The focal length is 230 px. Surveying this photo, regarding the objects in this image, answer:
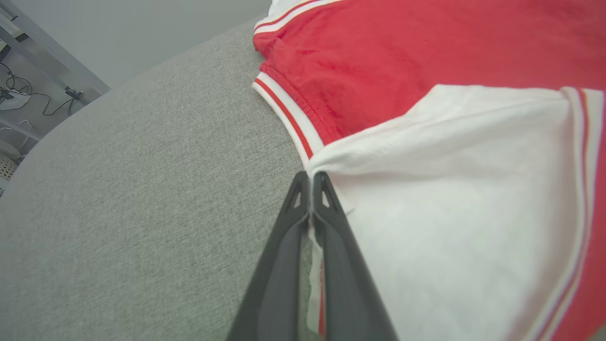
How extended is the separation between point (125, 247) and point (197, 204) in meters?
0.049

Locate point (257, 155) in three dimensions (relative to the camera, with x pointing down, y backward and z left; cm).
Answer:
(-0.4, -13.8, 2.7)

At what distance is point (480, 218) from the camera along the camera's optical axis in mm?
93

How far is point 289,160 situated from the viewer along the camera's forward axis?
13.1 centimetres

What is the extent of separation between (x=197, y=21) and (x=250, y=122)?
0.341 metres

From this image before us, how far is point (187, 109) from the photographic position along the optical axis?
177mm

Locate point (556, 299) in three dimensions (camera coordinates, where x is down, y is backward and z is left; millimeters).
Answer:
(51, -80, -95)

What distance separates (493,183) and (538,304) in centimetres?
4.7

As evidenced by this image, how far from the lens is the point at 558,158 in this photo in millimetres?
94

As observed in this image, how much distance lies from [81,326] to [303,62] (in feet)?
0.661

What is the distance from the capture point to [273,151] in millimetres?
136

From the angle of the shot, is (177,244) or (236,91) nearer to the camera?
(177,244)

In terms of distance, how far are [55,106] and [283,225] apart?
1494 millimetres

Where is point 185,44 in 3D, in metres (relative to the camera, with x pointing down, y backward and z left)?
(-0.211, -0.406, 0.209)

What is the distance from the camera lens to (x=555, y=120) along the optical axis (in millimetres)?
99

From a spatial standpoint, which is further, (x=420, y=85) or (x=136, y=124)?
(x=136, y=124)

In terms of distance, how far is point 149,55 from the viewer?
1.329 ft

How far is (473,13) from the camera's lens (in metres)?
0.152

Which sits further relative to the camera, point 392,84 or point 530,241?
point 392,84

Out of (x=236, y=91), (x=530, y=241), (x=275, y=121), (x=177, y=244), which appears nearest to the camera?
(x=530, y=241)

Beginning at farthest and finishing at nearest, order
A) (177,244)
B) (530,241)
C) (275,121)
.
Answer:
(275,121) → (177,244) → (530,241)

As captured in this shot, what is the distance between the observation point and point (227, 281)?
4.23 inches

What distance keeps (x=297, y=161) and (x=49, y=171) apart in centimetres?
23.2
